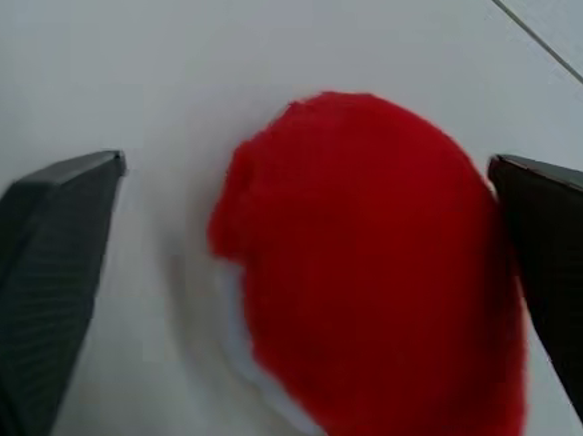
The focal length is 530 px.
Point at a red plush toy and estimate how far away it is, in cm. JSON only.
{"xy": [358, 220], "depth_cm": 7.8}
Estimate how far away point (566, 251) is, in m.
0.07
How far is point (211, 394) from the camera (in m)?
0.10
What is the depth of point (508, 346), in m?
0.09
